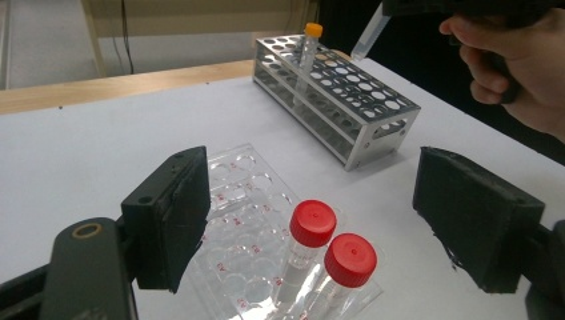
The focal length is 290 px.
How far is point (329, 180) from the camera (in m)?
0.340
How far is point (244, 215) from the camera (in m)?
0.201
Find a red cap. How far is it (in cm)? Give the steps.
Pixel: (312, 222)
Endpoints: (305, 246), (320, 201)
Apparent size = √((320 − 305)² + (246 − 201)²) = 47 px
True size ≈ 2.2 cm
Distance from the camera = focal length × true size / apparent size = 290 × 2.2 / 47 = 13.6 cm
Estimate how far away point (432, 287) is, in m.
0.257
